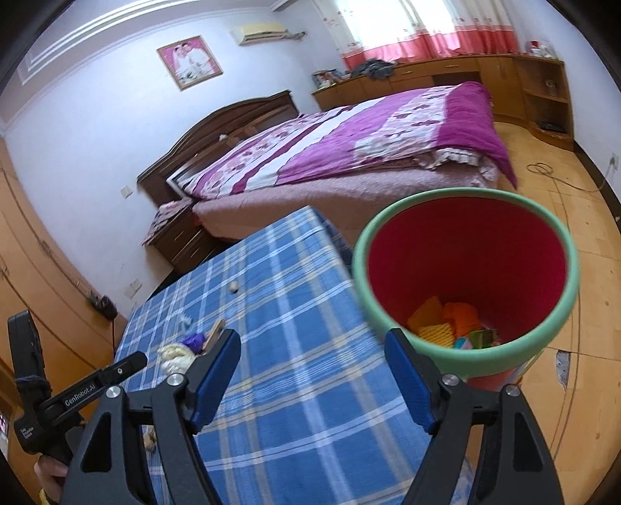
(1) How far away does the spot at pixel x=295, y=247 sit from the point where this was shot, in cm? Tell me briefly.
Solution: The distance between the lens and the spot at pixel x=295, y=247 is 38.9 cm.
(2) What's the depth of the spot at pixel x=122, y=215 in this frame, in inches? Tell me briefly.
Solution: In camera coordinates, the spot at pixel x=122, y=215 has a depth of 59.1 in.
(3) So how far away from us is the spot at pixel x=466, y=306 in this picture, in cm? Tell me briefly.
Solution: Measured from the camera, the spot at pixel x=466, y=306 is 35.9 cm away.
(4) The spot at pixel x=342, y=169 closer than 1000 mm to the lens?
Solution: Yes
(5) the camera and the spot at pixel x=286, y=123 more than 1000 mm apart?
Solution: Yes
